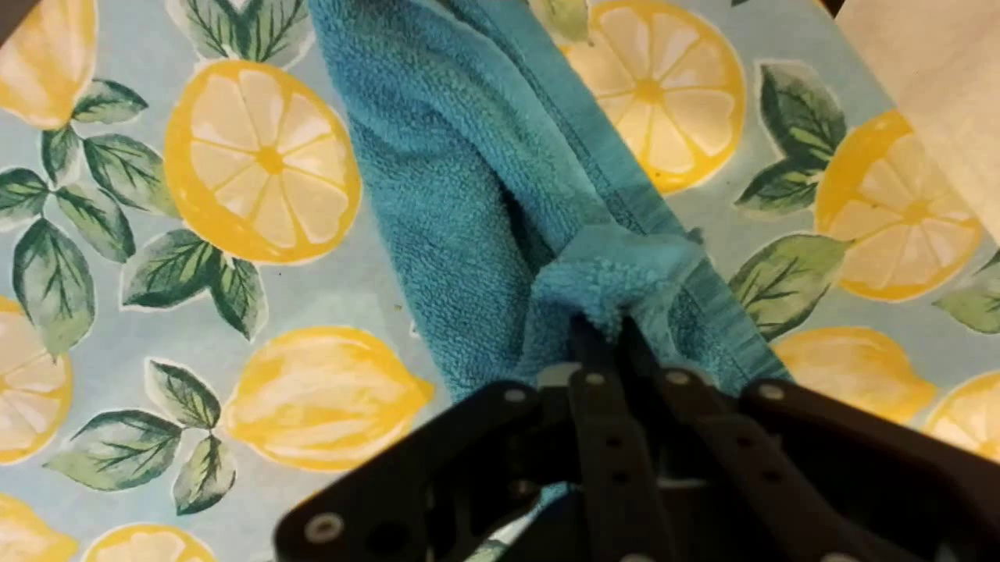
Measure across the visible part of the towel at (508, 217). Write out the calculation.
Real size ~ 10.1 cm
Opposite edges: (402, 289), (622, 140)
Apparent size = sqrt((622 - 402)**2 + (289 - 140)**2) = 266 px
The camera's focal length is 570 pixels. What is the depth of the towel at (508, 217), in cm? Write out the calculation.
Distance = focal length * real size / apparent size = 570 * 10.1 / 266 = 21.6 cm
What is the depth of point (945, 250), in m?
0.23
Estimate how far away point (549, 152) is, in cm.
20.3
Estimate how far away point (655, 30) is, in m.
0.21
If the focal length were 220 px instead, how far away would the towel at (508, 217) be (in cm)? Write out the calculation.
Distance = focal length * real size / apparent size = 220 * 10.1 / 266 = 8.4 cm
